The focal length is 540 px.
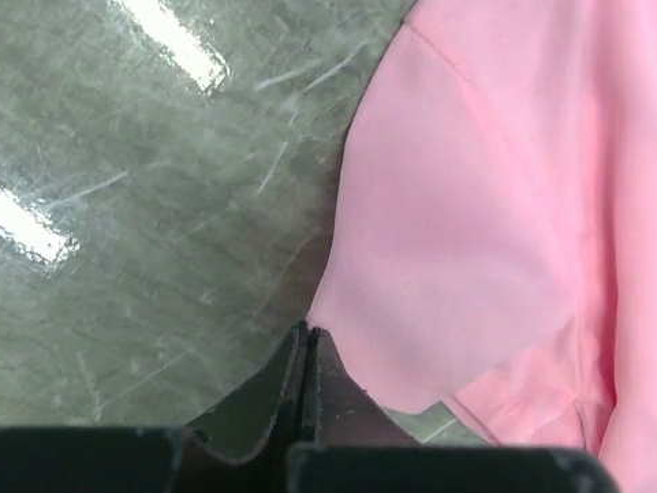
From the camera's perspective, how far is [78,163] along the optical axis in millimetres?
164

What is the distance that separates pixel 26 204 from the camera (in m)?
0.162

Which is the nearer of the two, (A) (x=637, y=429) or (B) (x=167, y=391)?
(B) (x=167, y=391)

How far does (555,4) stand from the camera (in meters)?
0.197

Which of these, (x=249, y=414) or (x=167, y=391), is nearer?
(x=249, y=414)

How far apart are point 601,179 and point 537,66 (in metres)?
0.054

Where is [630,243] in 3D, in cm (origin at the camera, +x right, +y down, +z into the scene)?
(12.6, -0.1, 22.0)

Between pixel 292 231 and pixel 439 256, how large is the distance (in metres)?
0.057

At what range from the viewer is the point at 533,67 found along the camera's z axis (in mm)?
200

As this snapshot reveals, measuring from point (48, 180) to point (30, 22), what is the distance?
4.4cm

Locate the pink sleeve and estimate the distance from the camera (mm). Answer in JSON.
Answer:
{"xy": [444, 258], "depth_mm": 205}

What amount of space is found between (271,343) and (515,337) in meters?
0.101

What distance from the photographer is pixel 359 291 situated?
20.0 cm

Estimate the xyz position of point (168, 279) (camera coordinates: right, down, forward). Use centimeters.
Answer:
(-5.4, 1.1, 18.0)

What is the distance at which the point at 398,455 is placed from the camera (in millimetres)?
32

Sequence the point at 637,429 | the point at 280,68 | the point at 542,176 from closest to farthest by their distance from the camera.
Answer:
the point at 280,68 → the point at 542,176 → the point at 637,429

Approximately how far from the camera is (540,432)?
9.28 inches

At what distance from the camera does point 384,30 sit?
18.5cm
